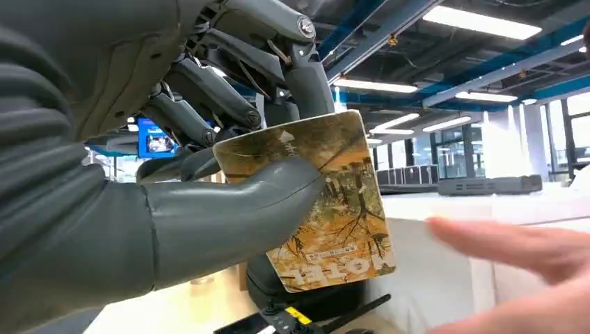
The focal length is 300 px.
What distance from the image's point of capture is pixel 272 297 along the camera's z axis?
1.825 ft

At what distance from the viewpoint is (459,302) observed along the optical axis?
1.320 feet

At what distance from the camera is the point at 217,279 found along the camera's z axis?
0.926 meters

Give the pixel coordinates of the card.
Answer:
(327, 202)

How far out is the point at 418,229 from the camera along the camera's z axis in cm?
46.5

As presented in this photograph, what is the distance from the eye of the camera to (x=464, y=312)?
0.398 metres

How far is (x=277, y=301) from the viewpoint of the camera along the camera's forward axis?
21.30 inches

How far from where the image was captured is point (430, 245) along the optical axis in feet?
1.455
